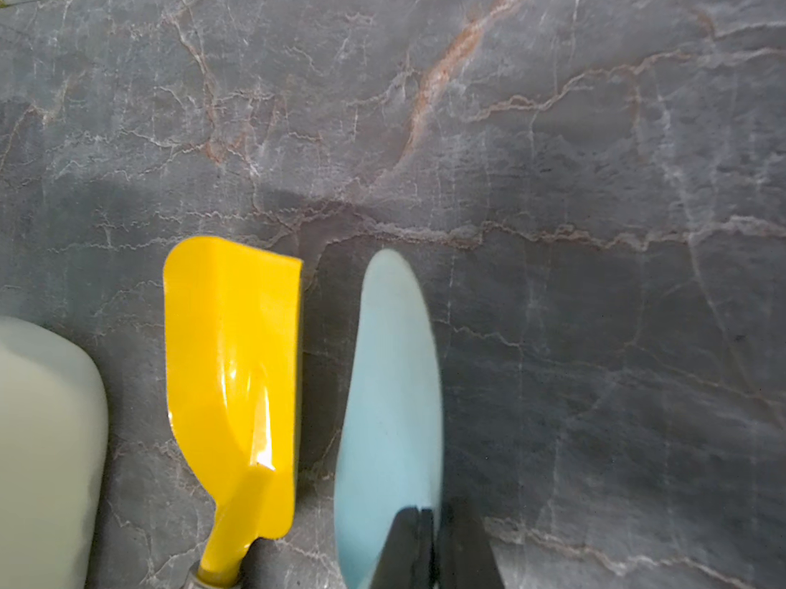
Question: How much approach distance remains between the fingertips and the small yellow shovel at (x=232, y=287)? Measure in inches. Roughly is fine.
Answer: 3 in or so.

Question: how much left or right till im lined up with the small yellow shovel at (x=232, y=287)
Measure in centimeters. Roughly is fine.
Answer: My estimate is 7 cm to the left.

